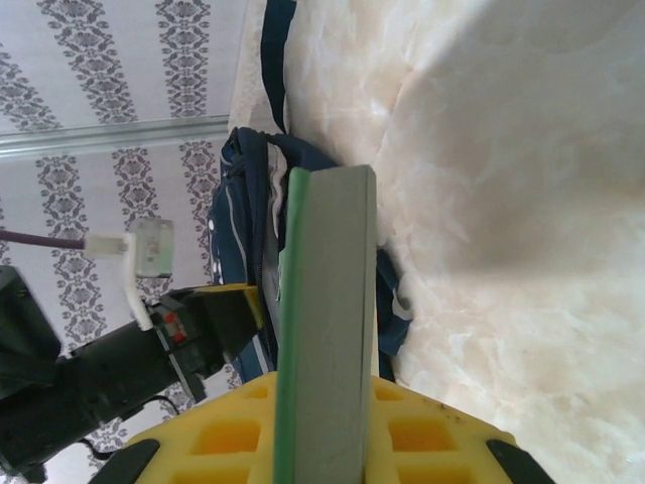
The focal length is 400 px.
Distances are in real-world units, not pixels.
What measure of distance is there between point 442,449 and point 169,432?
0.05 m

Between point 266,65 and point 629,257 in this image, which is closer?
point 629,257

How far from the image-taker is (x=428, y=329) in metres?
0.24

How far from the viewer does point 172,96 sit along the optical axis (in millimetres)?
726

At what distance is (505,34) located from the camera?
14.9 cm

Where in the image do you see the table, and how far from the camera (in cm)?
(505, 201), 16.6 cm

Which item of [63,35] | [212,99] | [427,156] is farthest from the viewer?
[212,99]

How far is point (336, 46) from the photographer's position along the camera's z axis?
0.932 feet

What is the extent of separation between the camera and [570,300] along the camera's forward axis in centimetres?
14.5

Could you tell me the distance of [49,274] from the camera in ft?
2.42

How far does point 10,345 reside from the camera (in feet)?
0.72

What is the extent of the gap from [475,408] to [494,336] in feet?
0.17

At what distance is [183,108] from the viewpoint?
775mm

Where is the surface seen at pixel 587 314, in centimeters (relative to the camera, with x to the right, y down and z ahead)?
(9.5, 2.4, 14.0)

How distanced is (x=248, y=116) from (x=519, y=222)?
20.77 inches

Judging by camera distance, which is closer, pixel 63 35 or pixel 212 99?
pixel 63 35

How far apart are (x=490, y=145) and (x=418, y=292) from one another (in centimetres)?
10.6

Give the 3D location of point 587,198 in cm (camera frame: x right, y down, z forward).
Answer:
(8.9, -1.6, 13.2)
